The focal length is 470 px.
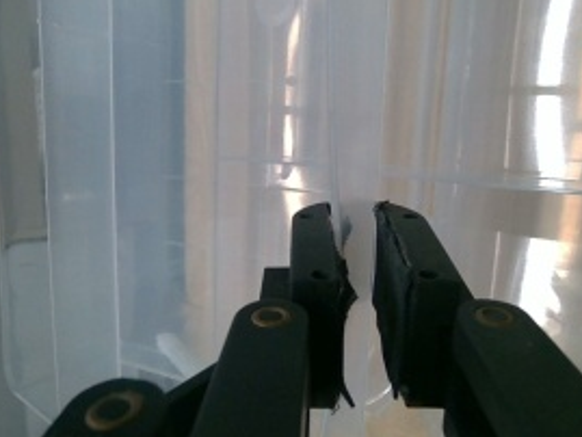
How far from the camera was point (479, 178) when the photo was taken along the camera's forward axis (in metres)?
0.258

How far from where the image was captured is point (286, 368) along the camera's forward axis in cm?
6.2

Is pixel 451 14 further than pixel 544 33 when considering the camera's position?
Yes

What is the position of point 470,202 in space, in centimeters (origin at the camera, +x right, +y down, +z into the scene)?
(10.2, -0.9, 26.3)

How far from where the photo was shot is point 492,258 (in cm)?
26.1

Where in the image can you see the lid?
[172, 174]

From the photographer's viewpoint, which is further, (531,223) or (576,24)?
(531,223)

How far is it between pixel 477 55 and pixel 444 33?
0.071 feet

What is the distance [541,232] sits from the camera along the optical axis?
0.801ft

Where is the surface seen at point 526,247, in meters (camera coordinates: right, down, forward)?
(0.128, 0.016, 0.249)

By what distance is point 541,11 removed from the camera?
22.9cm

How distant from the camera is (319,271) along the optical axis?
0.083 m

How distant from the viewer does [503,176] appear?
9.91 inches

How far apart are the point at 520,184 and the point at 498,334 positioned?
8.10 inches

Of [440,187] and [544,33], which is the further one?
[440,187]

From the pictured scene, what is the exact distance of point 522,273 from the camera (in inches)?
9.94

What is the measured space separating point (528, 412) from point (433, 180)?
23.0 cm

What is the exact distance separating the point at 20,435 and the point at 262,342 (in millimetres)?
1467
